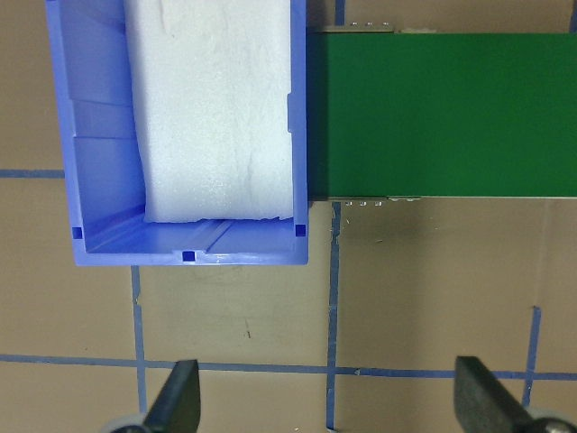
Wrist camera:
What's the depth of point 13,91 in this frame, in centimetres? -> 47.3 centimetres or so.
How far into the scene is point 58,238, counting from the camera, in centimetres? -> Depth: 50.4 centimetres.
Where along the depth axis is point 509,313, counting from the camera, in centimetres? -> That's 49.5 centimetres.
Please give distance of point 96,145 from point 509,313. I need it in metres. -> Looks like 0.484 metres.
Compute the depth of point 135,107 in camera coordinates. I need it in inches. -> About 17.1 inches.
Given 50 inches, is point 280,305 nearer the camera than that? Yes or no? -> Yes
